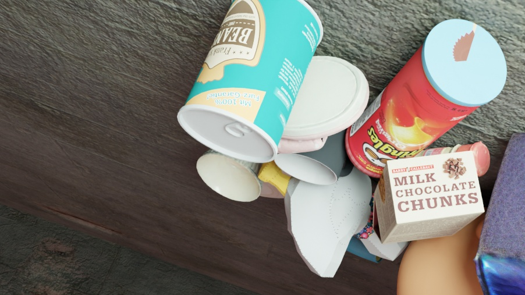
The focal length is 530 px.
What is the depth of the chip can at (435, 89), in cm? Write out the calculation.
Opposite edges: (488, 32), (368, 175)
Physical span across the view ~ 19.6 cm
Apparent span = sqrt((488 - 368)**2 + (175 - 32)**2) = 187 px
Depth = focal length * physical span / apparent span = 530 * 19.6 / 187 = 55.6 cm
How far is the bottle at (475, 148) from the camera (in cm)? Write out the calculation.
Opposite edges: (420, 151), (486, 172)
Physical span across the view ~ 9.0 cm
Apparent span = sqrt((486 - 420)**2 + (172 - 151)**2) = 69 px
Depth = focal length * physical span / apparent span = 530 * 9.0 / 69 = 69.1 cm
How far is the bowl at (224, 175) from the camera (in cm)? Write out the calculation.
Opposite edges: (196, 167), (261, 186)
Physical span across the view ~ 11.4 cm
Apparent span = sqrt((261 - 196)**2 + (186 - 167)**2) = 68 px
Depth = focal length * physical span / apparent span = 530 * 11.4 / 68 = 88.9 cm
